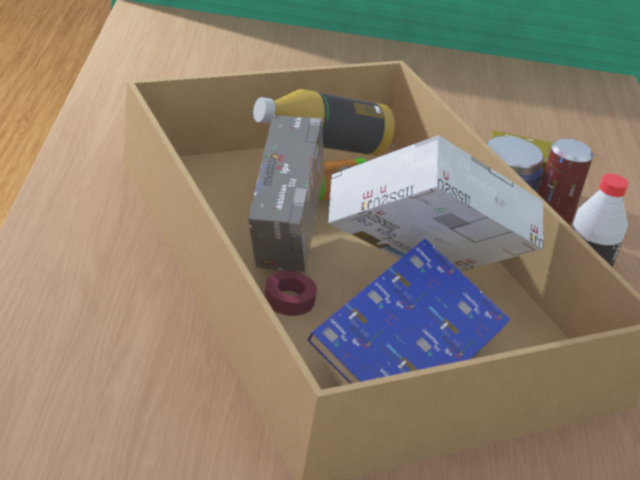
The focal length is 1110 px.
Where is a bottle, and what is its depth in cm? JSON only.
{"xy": [337, 119], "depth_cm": 137.5}
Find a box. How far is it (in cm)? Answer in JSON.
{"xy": [437, 205], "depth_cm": 116.9}
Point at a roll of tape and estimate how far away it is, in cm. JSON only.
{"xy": [290, 301], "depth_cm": 124.4}
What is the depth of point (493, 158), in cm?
138.2
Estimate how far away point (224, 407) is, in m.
1.12
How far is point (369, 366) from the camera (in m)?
1.13
